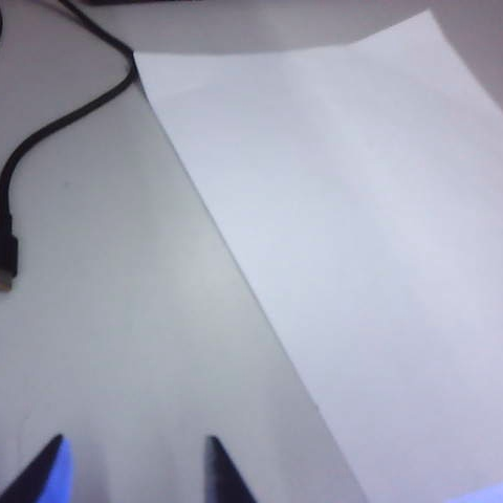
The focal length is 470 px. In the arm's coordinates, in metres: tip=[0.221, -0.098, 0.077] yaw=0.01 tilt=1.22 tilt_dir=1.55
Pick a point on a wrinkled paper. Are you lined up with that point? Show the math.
Wrinkled paper: pixel (341, 231)
Going straight down, the gripper lands: below the picture
Error right in the picture ≈ 0.084 m
Error up in the picture ≈ 0.116 m
Picture right, in the arm's axes = (cos(yaw), sin(yaw)) = (cos(0.01), sin(0.01)) = (1.000, 0.010)
Picture up, in the arm's axes = (-sin(yaw), cos(yaw)) = (-0.010, 1.000)
Move = error right * picture right + error up * picture up = 0.084 * (1.000, 0.010) + 0.116 * (-0.010, 1.000) = (0.083, 0.117) m
Goal = tip + move = (0.221, -0.098) + (0.083, 0.117) = (0.304, 0.019) m
Distance to move = sqrt(0.083^2 + 0.117^2) = 0.143 m
Lined up (within 0.02 m)? 0.143 >= 0.02, so no
